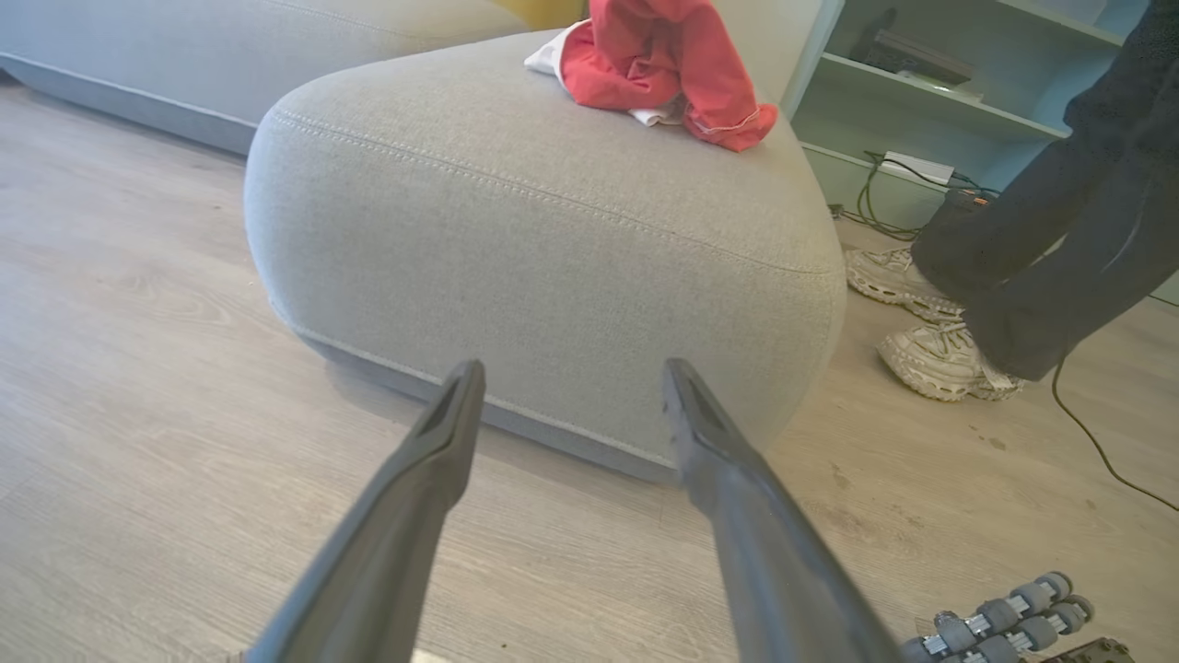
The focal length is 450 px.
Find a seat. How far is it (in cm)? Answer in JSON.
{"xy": [553, 230], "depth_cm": 36.6}
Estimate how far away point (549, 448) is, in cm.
58.2
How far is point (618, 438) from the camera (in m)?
0.454
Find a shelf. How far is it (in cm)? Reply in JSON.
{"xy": [927, 97], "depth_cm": 144.9}
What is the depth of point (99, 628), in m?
0.347
